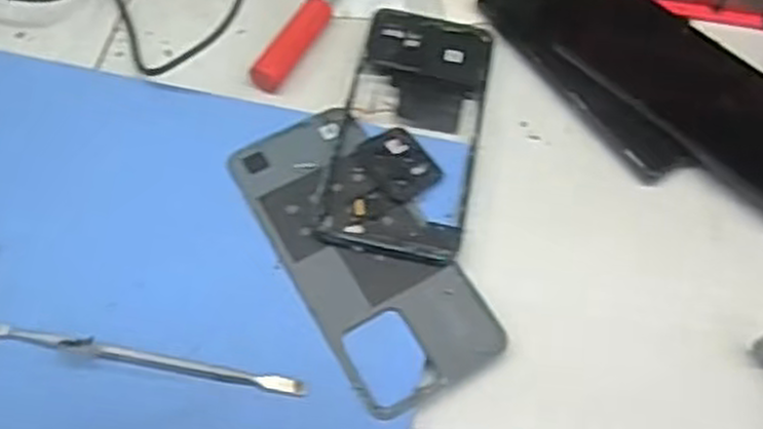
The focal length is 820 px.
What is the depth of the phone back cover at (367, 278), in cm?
40.8
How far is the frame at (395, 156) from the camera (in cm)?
45.1
